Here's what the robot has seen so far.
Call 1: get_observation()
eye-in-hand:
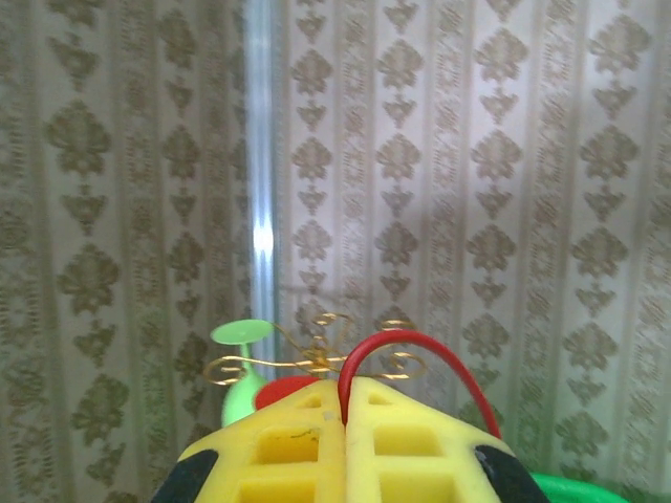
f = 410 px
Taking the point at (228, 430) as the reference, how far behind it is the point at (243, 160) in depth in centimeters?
Roughly 57.5 centimetres.

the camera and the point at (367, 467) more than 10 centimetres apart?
No.

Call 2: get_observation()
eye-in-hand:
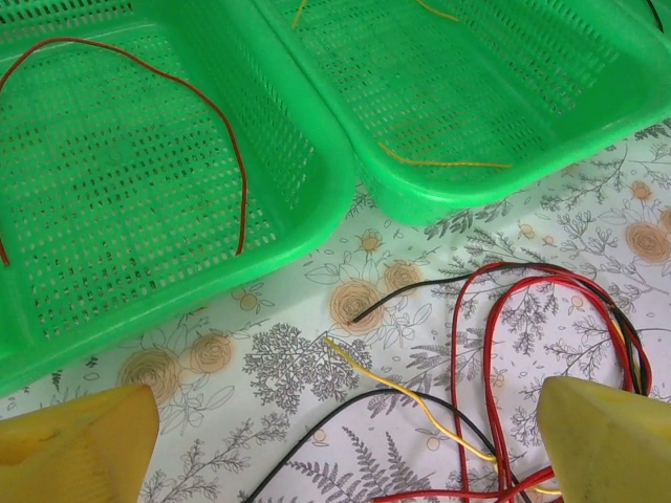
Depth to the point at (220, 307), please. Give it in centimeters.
Roughly 28.9 centimetres.

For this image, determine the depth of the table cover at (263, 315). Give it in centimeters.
Roughly 28.9 centimetres.

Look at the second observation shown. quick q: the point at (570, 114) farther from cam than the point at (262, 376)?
Yes.

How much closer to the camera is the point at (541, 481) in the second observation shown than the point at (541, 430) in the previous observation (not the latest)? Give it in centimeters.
36.8 centimetres.

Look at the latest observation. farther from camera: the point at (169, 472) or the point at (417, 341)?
The point at (417, 341).

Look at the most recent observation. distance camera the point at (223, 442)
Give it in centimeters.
Roughly 25.2 centimetres.

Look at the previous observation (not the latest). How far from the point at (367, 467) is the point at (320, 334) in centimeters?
Roughly 66.1 centimetres.

